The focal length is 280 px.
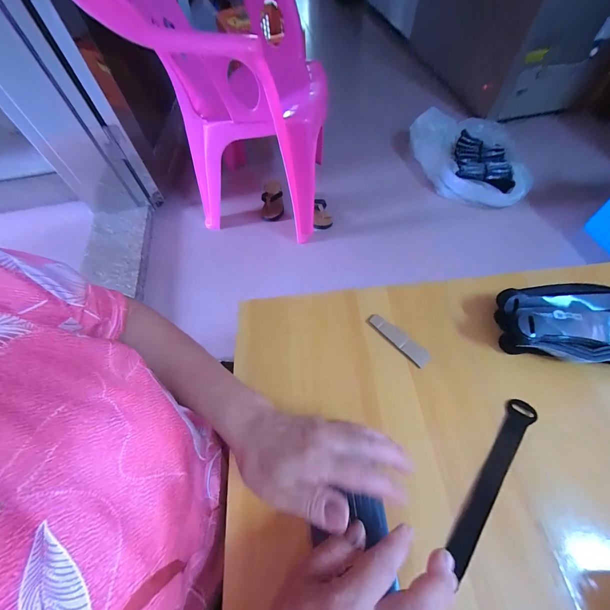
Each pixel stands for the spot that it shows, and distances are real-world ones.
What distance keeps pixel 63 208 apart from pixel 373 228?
1.329 m

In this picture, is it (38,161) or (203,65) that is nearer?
(203,65)

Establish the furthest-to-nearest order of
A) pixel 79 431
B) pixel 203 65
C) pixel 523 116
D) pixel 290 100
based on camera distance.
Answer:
pixel 523 116
pixel 290 100
pixel 203 65
pixel 79 431

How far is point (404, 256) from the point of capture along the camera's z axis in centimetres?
123.0

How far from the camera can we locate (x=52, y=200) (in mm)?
1201

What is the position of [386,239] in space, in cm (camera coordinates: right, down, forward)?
(34.5, -27.9, 119.6)

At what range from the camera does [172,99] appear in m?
0.964

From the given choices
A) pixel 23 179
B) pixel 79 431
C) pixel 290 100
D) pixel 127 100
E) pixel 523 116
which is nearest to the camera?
pixel 79 431

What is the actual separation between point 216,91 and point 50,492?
0.936 meters

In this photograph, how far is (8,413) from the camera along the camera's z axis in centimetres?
15.2

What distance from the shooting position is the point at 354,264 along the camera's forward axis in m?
1.271

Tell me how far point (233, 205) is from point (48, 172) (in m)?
0.745

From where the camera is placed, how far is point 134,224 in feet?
3.779

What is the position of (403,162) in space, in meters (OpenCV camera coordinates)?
(0.453, -0.653, 1.292)

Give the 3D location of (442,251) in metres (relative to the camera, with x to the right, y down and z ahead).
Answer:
(0.594, -0.230, 1.215)

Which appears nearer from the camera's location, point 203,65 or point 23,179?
point 203,65

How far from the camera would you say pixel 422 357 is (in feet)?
1.129

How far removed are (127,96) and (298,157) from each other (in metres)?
0.685

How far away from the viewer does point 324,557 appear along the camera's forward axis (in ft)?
0.695

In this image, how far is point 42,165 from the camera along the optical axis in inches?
45.02

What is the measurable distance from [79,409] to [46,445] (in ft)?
0.073

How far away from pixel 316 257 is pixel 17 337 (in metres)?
1.126

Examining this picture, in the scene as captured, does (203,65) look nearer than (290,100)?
Yes
